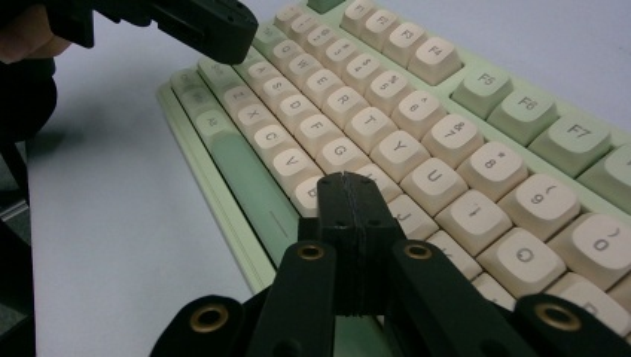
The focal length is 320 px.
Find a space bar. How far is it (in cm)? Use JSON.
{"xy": [270, 211], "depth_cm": 12.6}
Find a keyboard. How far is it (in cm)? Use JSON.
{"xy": [356, 94], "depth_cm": 15.0}
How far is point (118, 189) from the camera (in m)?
0.186
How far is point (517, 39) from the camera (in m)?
0.199
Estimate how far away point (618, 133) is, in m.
0.107
